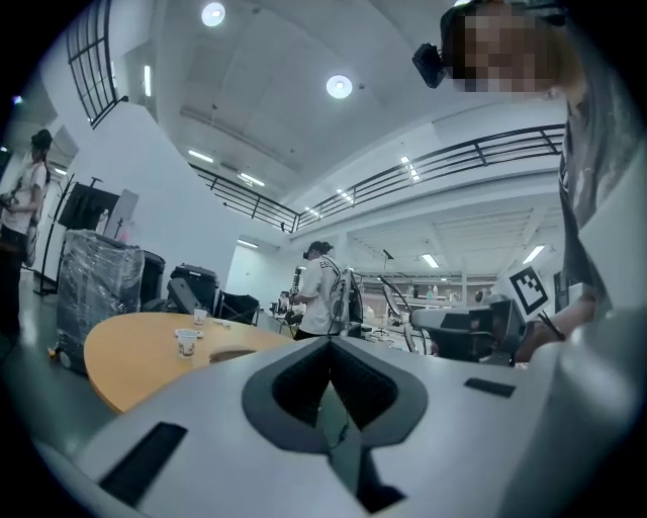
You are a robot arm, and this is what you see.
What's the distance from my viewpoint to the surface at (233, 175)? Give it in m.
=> 5.423 m
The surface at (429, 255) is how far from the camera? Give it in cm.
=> 303.6 cm
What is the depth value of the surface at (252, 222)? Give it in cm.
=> 384.6 cm
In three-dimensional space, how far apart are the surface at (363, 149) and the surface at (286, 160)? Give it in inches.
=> 111.7 in
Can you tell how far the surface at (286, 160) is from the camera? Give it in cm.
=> 497.6 cm
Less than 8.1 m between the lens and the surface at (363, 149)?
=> yes
